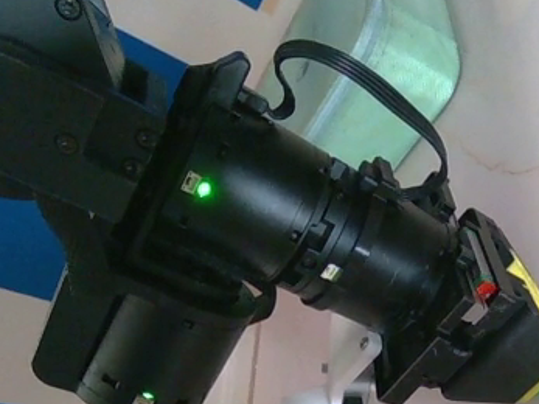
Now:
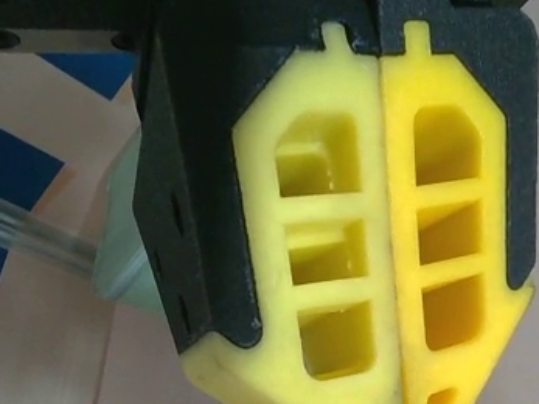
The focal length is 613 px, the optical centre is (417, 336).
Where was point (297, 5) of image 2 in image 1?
moved
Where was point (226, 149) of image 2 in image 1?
moved
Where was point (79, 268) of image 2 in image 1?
hidden
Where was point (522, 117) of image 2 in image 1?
moved
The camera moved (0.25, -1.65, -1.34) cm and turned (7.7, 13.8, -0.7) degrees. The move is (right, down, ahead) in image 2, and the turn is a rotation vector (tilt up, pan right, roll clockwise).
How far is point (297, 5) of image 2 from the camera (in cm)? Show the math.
In image 1: it moved, so can't triangulate
Depth ≈ 6.9 cm
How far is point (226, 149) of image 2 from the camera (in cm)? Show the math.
In image 1: it moved, so can't triangulate
Depth ≈ 6.7 cm
